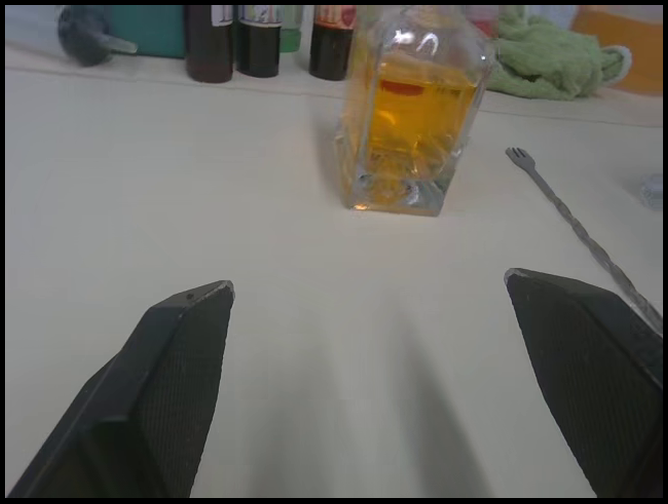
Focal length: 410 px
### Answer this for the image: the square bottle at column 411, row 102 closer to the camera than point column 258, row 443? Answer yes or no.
no

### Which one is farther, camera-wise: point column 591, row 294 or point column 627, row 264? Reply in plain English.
Point column 627, row 264 is further.

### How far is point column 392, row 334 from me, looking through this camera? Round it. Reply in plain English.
The camera is 0.15m from point column 392, row 334.

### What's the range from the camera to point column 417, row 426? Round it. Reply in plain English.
0.12m.

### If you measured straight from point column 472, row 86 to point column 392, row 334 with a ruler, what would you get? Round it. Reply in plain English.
Around 0.12m.

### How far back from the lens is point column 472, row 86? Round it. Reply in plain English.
Approximately 0.18m.

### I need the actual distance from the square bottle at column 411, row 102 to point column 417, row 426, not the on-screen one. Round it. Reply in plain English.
Around 0.14m, point to point.

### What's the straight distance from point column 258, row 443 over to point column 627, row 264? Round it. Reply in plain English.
I'd say 0.20m.

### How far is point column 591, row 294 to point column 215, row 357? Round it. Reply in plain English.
It comes to 0.08m.

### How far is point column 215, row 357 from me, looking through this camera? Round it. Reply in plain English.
That's 0.09m.

